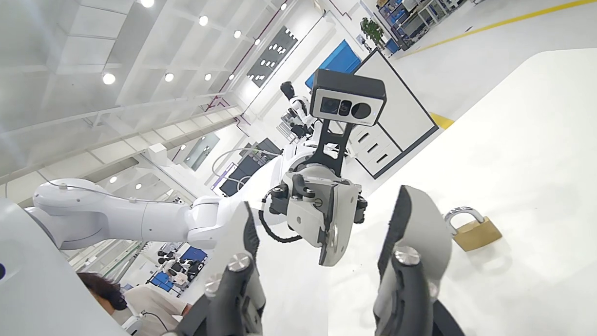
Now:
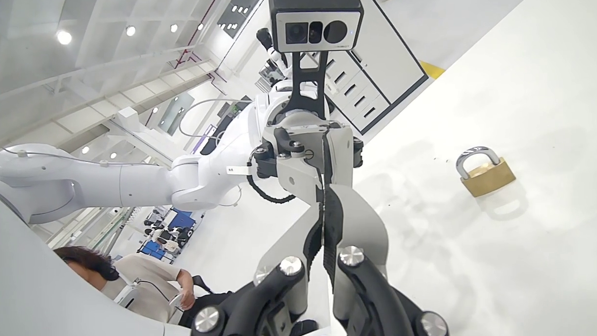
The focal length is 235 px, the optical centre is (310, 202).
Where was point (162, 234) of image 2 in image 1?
[173, 266]
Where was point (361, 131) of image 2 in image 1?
[373, 175]
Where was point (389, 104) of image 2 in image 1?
[401, 151]
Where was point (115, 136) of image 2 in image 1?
[143, 168]
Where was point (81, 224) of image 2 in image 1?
[97, 250]
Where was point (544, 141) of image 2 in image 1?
[527, 203]
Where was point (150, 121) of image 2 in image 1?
[177, 157]
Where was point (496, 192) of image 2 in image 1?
[484, 248]
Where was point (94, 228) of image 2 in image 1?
[109, 255]
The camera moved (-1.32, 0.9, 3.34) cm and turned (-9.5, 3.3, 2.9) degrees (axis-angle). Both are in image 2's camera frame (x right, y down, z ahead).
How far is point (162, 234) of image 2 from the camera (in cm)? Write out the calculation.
Match in image 1: (173, 266)
Lens distortion: small
With the camera's turn undone = (173, 266) rotated by (9.5, -3.3, -2.9) degrees = (162, 234)
Shift in x = 162 - 162 = 0 px, too small to triangulate
Depth by eye ~ 461.9 cm
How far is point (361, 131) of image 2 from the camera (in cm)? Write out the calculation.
Match in image 1: (373, 175)
Lens distortion: small
With the camera's turn undone = (373, 175) rotated by (9.5, -3.3, -2.9) degrees = (358, 132)
Shift in x = 358 - 361 = -3 px, too small to triangulate
Depth by eye ~ 213.3 cm
